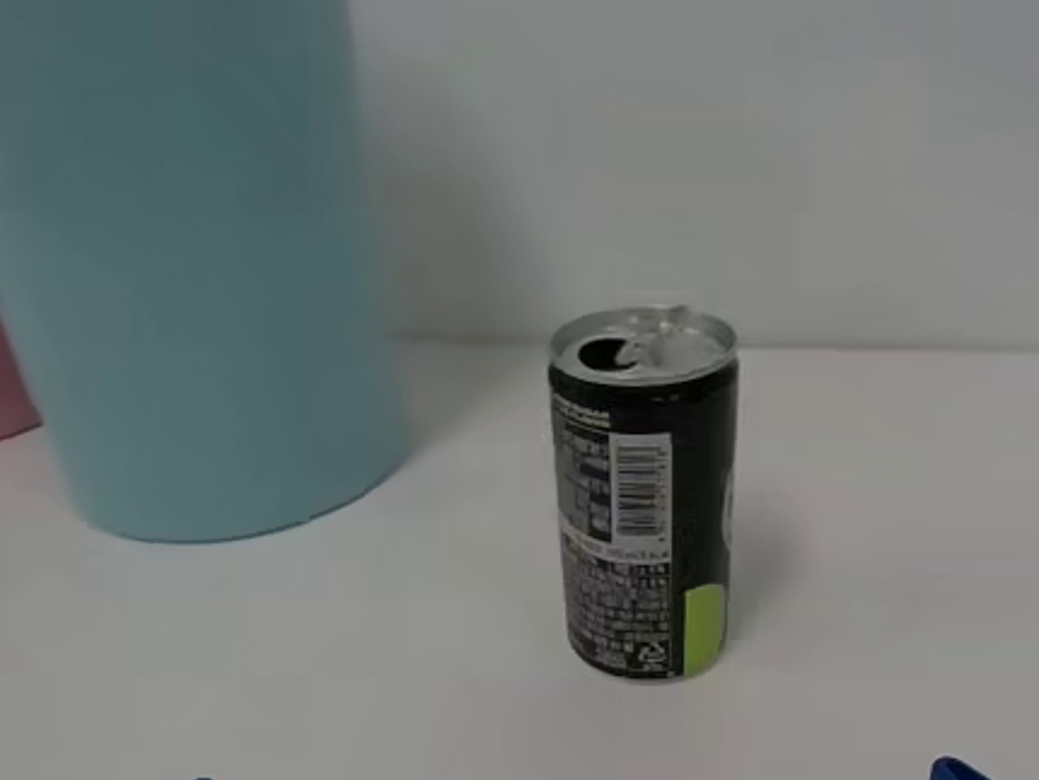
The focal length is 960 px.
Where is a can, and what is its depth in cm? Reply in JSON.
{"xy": [641, 428], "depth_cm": 24.5}
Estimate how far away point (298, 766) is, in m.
0.270
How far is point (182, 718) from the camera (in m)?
0.290
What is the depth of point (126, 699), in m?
0.299
